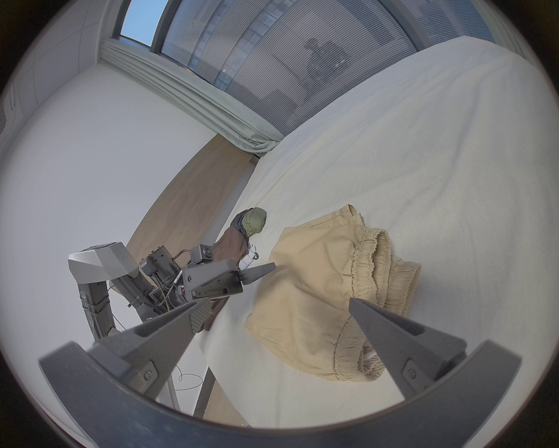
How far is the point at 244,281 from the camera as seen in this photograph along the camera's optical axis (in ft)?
0.84

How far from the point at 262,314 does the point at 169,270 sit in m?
0.18

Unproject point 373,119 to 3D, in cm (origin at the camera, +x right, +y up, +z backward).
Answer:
(28.5, 31.7, -35.1)

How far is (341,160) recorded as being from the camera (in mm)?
372

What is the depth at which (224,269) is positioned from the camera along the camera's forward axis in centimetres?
15.3

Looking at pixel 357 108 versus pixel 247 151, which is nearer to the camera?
pixel 357 108

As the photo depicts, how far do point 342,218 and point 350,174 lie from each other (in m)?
0.13

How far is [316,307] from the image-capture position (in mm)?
168

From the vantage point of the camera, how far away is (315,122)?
2.576 feet

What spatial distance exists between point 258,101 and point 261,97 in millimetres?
41

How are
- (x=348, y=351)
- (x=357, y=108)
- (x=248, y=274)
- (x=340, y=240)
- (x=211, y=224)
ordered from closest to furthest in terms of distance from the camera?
1. (x=348, y=351)
2. (x=340, y=240)
3. (x=248, y=274)
4. (x=357, y=108)
5. (x=211, y=224)

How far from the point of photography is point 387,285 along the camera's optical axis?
0.14 metres

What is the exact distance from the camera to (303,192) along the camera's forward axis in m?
0.44

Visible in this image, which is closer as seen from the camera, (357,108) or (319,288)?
(319,288)

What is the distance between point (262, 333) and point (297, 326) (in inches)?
3.30

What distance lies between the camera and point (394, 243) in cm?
17.4

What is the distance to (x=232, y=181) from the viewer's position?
1.17 m

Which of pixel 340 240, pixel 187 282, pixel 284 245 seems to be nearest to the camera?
pixel 187 282

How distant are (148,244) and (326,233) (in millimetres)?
999

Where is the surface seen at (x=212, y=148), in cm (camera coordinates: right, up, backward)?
(-55.5, 64.4, -113.2)

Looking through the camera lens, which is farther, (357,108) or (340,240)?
(357,108)

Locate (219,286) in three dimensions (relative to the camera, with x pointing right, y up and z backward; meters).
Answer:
(-0.091, -0.095, -0.215)

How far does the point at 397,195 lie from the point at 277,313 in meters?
0.26
